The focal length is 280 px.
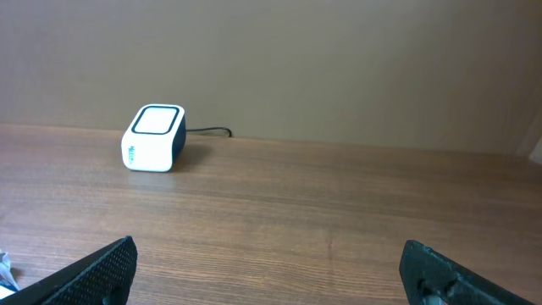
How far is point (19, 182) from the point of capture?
0.441m

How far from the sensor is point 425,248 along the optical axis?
0.082 meters

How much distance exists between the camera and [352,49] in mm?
539

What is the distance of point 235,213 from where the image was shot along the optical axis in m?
0.392

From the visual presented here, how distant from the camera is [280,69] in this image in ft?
1.854

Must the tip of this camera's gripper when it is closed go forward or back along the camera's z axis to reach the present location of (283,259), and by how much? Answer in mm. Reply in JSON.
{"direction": "forward", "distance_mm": 226}

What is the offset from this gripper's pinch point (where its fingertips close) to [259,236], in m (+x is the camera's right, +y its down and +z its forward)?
(-0.011, 0.075, 0.259)

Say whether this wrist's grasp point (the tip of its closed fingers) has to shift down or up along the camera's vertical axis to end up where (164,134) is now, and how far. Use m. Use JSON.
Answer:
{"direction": "up", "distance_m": 0.065}

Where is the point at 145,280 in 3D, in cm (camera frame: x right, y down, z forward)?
(-13.0, 13.7, 28.8)

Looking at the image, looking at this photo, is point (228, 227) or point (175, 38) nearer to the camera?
point (228, 227)

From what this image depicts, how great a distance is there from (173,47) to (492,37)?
619mm

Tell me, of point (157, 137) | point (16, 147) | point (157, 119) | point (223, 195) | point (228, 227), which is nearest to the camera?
point (228, 227)

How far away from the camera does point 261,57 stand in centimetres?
55.7

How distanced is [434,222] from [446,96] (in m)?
0.307

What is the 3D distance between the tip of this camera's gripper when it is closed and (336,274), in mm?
246

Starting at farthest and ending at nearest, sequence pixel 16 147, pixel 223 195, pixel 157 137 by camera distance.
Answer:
pixel 16 147, pixel 157 137, pixel 223 195

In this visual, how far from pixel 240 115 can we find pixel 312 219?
31.2 centimetres

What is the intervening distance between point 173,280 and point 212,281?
1.62 inches

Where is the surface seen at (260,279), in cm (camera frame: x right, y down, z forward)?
(-0.9, 13.8, 29.6)

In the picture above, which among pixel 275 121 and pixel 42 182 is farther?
pixel 275 121

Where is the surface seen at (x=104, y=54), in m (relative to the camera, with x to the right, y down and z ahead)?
(-0.346, -0.204, 0.574)

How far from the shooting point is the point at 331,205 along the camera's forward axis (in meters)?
0.420

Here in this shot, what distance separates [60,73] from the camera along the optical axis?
1.962ft

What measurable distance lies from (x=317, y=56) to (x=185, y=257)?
43.6 cm

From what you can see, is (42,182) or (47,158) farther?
(47,158)

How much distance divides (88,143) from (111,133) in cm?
5.9

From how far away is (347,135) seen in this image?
0.620 meters
